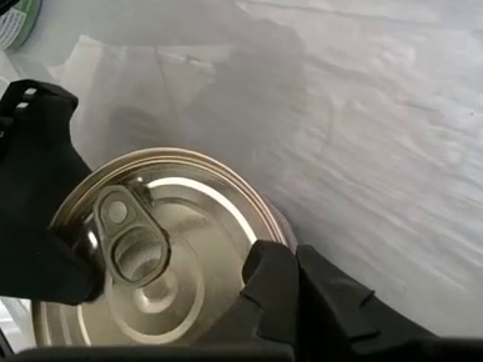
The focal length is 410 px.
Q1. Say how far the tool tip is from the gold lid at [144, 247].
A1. 2.0 inches.

